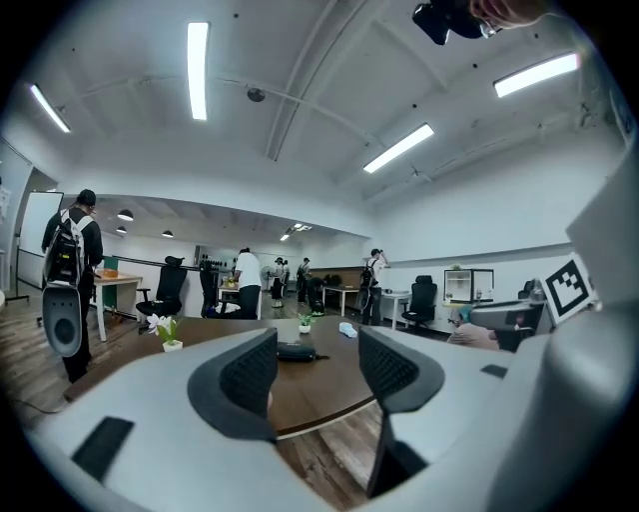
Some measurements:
**What distance is there between the spot at pixel (x=433, y=284) and the spot at pixel (x=426, y=220) (m)? Round it.**
about 1.3 metres

**In this photo, does the spot at pixel (x=426, y=220) lie less than 1 metre from the point the shot was taken from? True or false?**
false

**Tell me which of the spot at pixel (x=308, y=342) and the spot at pixel (x=424, y=217) is more distant from the lens.**
the spot at pixel (x=424, y=217)

**Depth estimate for the spot at pixel (x=275, y=155), please. (Unit: m) Round it.**
about 2.7 metres

**What's the camera's distance to the spot at pixel (x=228, y=176) (m)? Round it.**
about 2.4 metres

